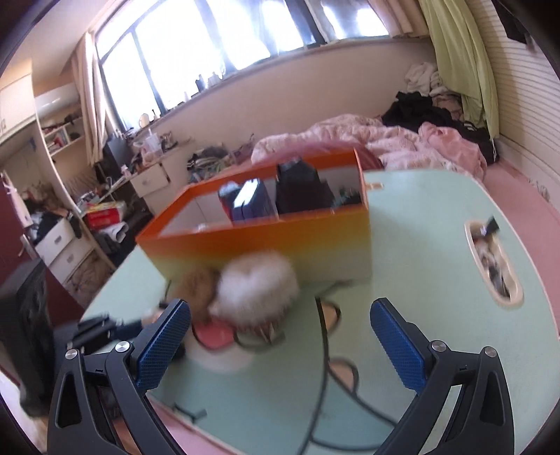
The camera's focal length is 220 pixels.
Question: From where this photo was taken, how far away is the spot at x=127, y=379? Round it.
Answer: 5 cm

Question: From where this photo was taken, how far away is the spot at x=284, y=286? Round it.
Answer: 15 cm

Question: From where this photo was taken, how far away is the spot at x=357, y=228? Round it.
Answer: 14 cm

Question: From where this photo was taken, how far away is the spot at x=442, y=289? Round it.
Answer: 14 cm

Question: From where this photo was taken, how far away is the spot at x=170, y=341? Round it.
Answer: 8 cm

Question: From where this photo was taken, how far away is the spot at x=457, y=235? Round it.
Answer: 17 cm

